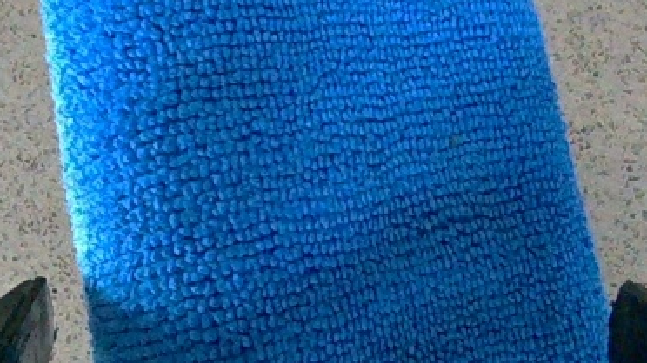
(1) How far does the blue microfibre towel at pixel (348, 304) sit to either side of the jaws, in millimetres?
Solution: 3 mm to the right.
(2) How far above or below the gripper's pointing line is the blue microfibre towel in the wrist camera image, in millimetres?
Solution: 4 mm up.
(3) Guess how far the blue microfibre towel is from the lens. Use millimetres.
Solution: 97 mm.
